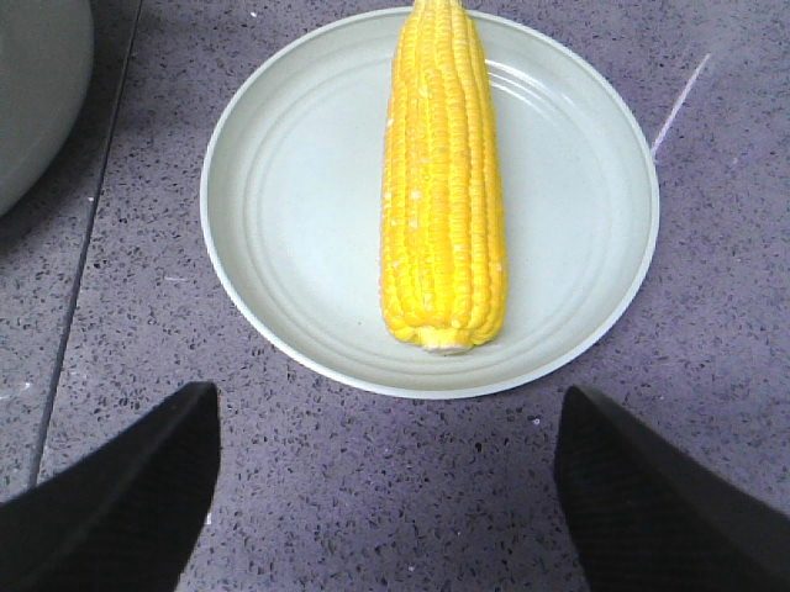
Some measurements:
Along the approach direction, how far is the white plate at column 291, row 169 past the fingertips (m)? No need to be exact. 0.18
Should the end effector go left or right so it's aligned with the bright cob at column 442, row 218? right
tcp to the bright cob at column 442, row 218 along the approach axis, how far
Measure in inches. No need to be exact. 5
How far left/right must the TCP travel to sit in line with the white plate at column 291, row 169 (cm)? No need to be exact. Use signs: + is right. -5
